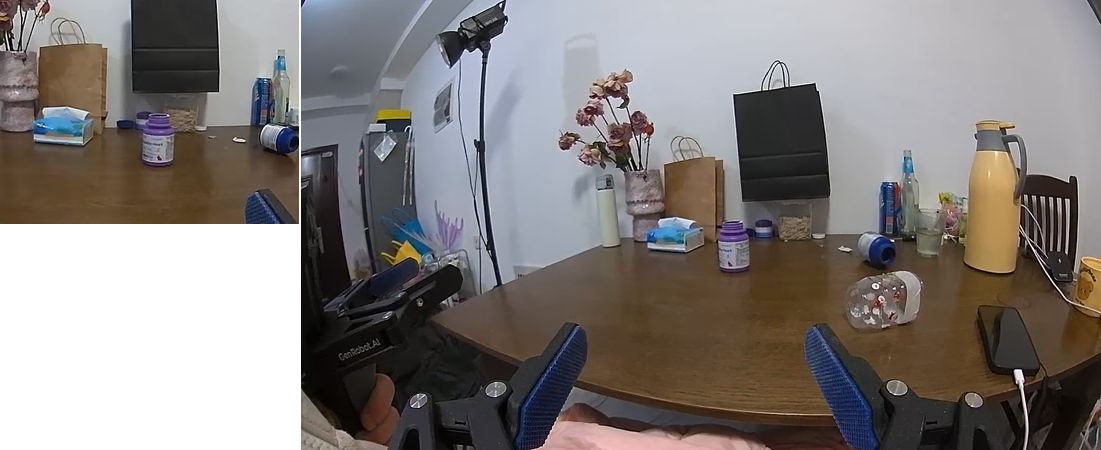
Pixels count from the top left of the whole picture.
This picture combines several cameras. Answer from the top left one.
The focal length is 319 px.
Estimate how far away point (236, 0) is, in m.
1.00
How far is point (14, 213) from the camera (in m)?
0.41
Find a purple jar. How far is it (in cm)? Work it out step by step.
Pixel: (157, 141)
Edges: (142, 139), (174, 140)
Size in the image = √((174 − 142)² + (140 − 139)²) = 32 px
True size ≈ 6.4 cm
Distance = focal length × true size ÷ size in the image = 319 × 6.4 ÷ 32 = 63.8 cm
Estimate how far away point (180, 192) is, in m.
0.49
